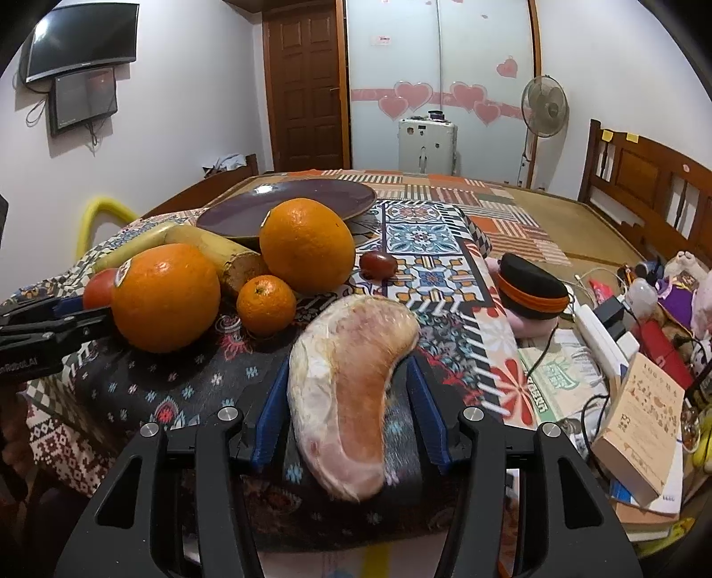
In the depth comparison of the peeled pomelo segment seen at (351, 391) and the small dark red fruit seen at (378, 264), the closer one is the peeled pomelo segment.
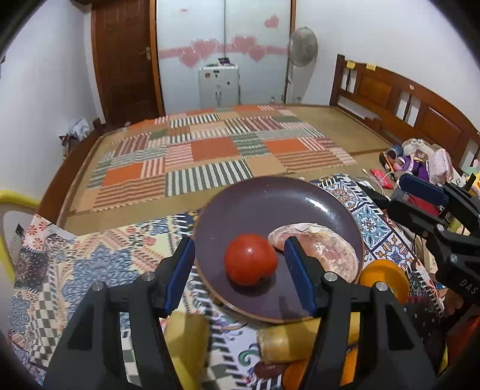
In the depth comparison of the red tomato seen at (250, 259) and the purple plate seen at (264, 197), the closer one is the red tomato.
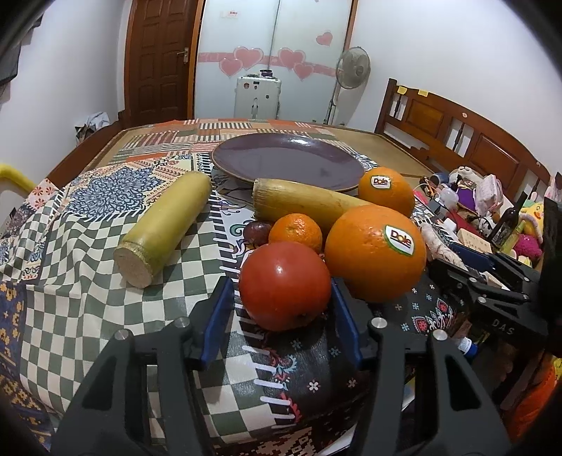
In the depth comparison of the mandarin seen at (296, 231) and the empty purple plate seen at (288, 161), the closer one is the mandarin.
